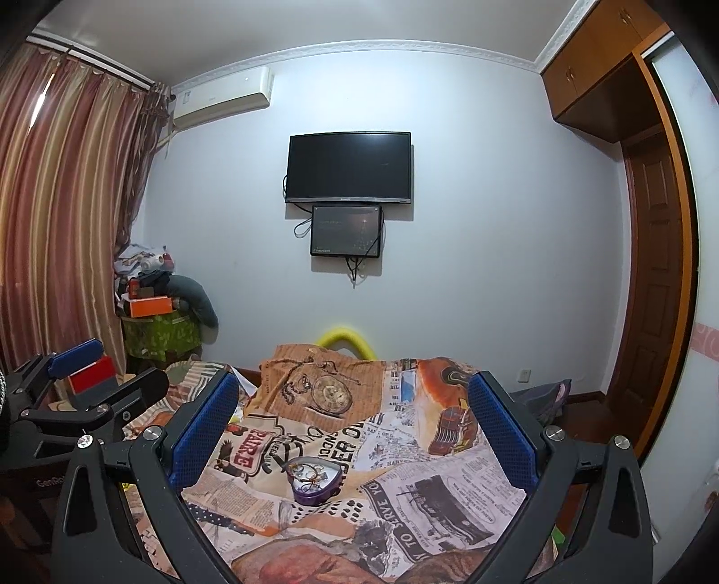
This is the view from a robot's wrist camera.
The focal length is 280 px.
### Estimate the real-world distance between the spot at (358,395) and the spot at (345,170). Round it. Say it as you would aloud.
four feet

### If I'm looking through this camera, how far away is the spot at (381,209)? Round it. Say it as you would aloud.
five feet

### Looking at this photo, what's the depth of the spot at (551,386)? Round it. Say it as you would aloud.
four feet

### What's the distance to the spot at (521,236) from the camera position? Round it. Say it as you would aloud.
five feet

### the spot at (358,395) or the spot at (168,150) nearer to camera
the spot at (358,395)

